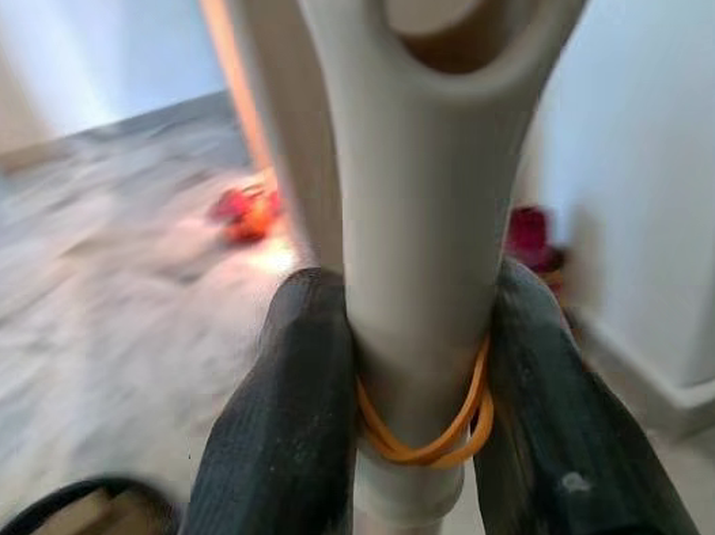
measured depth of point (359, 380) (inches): 3
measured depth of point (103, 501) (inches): 29
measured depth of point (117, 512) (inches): 30
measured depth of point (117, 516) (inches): 30
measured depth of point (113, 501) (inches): 30
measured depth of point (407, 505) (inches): 4
